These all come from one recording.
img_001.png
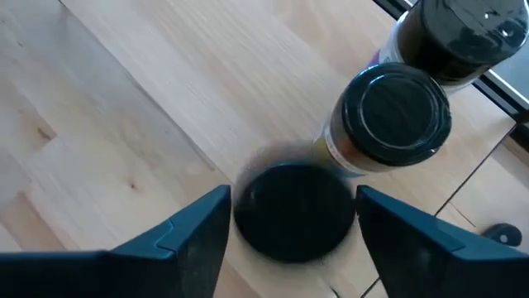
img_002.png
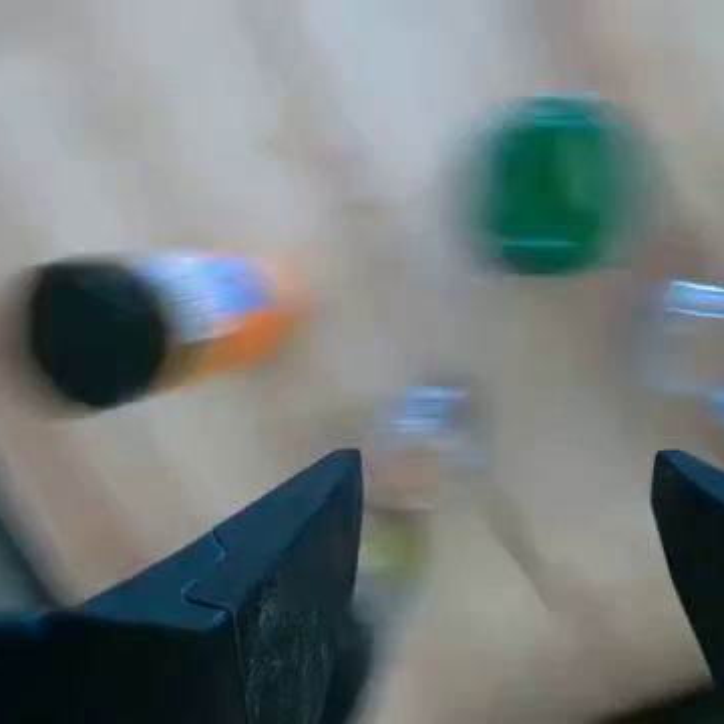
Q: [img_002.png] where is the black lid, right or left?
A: Left.
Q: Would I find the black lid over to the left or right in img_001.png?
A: Right.
